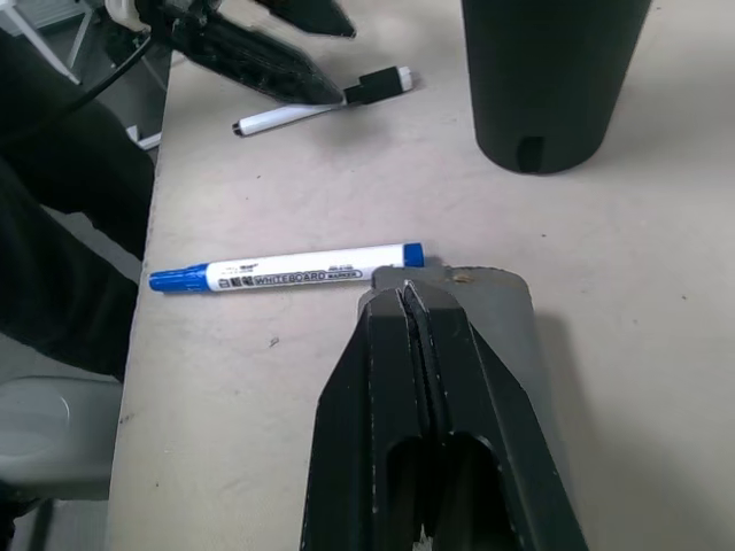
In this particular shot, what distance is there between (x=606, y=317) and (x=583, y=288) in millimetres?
13

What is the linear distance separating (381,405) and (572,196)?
16.2cm

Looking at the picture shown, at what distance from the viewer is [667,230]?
6.68 inches

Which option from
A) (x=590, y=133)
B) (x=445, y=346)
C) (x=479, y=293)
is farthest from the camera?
(x=590, y=133)

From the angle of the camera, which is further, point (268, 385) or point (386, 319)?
point (268, 385)

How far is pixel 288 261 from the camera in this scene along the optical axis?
0.195 meters

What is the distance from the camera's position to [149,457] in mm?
165

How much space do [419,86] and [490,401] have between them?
23.0 cm

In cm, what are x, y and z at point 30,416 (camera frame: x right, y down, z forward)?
(-26.2, 11.3, 35.3)

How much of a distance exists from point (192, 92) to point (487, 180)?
0.732 ft

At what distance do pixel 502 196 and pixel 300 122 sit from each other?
0.129 m

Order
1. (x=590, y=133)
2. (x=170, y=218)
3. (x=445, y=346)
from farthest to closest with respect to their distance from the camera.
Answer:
(x=170, y=218), (x=590, y=133), (x=445, y=346)

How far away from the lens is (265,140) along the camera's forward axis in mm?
260

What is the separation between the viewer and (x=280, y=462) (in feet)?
0.504

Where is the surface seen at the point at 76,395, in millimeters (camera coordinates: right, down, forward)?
(-238, 102, 373)

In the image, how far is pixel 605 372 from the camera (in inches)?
5.72

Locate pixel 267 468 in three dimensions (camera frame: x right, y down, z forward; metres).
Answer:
(-0.032, 0.067, 0.153)

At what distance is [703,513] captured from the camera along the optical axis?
12.0cm

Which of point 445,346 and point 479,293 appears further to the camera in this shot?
point 479,293

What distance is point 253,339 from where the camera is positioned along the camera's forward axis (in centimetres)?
18.6

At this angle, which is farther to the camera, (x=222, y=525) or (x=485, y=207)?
(x=485, y=207)

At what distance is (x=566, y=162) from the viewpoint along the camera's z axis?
0.640 feet
